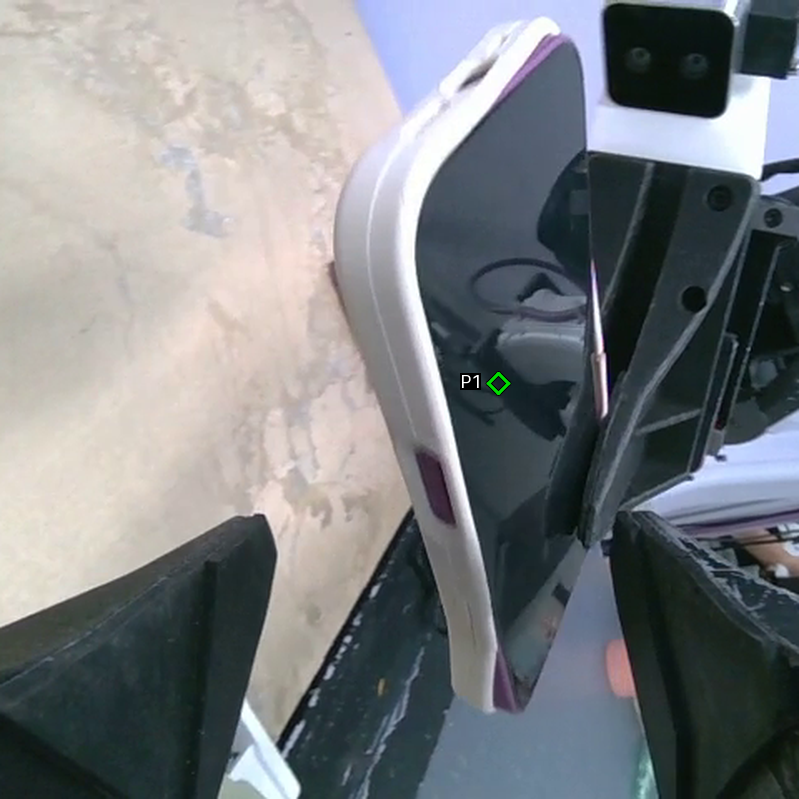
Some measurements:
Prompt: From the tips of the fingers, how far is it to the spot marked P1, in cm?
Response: Estimated at 4.0 centimetres.

